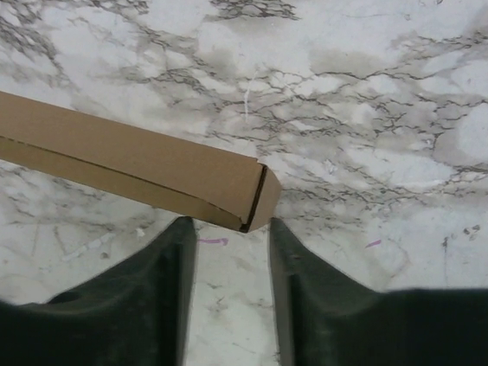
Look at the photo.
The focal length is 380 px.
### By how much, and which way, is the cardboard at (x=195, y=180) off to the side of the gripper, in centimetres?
1.5cm left

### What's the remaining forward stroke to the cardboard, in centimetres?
1.8cm

